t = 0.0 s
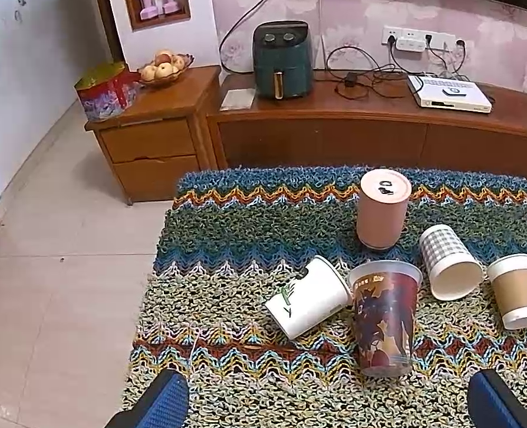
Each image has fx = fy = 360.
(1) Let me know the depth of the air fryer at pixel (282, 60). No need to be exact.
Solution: 128 cm
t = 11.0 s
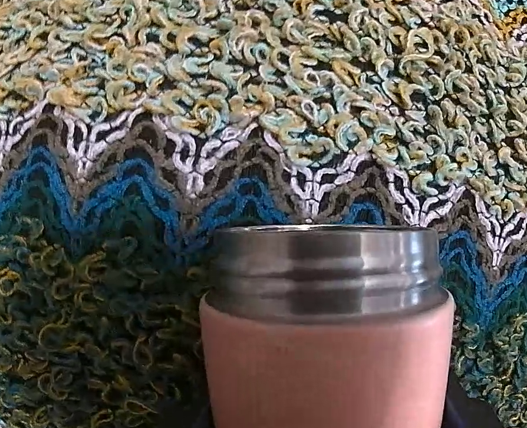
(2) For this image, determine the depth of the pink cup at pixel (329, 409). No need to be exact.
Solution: 6 cm
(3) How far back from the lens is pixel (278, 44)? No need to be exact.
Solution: 9 cm
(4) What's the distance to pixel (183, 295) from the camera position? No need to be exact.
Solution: 9 cm
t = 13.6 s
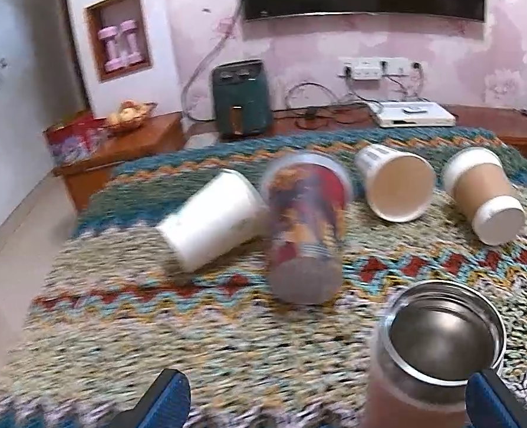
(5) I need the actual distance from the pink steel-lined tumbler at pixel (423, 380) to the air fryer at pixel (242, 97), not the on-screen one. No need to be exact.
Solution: 134 cm
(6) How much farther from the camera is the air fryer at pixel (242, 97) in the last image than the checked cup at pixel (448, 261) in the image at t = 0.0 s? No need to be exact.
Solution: 96 cm
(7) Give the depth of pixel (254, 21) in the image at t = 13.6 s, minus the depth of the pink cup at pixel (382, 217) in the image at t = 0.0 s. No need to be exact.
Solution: 103 cm
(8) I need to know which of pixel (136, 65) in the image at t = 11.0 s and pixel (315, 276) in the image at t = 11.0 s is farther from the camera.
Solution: pixel (136, 65) in the image at t = 11.0 s
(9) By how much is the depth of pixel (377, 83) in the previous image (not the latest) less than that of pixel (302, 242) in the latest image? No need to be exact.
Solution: 16 cm
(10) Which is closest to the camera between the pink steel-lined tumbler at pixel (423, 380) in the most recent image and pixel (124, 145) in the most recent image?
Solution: the pink steel-lined tumbler at pixel (423, 380) in the most recent image
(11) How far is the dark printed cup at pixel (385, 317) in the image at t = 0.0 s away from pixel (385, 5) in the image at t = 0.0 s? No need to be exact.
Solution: 147 cm
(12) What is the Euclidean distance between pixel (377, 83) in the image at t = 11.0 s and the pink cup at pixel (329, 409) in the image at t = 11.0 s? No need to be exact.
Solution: 8 cm
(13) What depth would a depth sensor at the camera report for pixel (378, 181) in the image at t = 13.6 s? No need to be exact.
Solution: 34 cm
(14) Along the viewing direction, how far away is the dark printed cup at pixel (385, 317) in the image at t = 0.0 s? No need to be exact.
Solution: 35 cm
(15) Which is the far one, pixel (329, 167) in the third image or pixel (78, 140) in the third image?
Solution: pixel (78, 140) in the third image
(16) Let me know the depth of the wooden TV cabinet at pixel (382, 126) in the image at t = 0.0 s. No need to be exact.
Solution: 133 cm
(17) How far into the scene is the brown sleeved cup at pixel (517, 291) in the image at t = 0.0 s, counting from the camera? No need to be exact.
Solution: 35 cm
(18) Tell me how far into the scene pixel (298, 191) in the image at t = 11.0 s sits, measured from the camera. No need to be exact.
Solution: 9 cm
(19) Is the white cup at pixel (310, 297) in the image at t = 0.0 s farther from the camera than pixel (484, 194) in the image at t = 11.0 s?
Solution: yes
